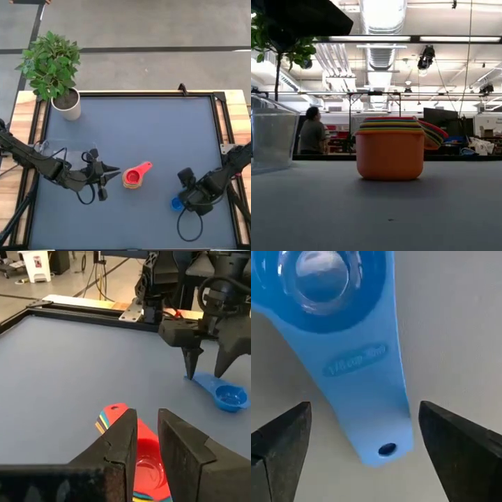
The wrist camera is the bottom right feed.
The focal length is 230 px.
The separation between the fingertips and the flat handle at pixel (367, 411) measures 6 mm.
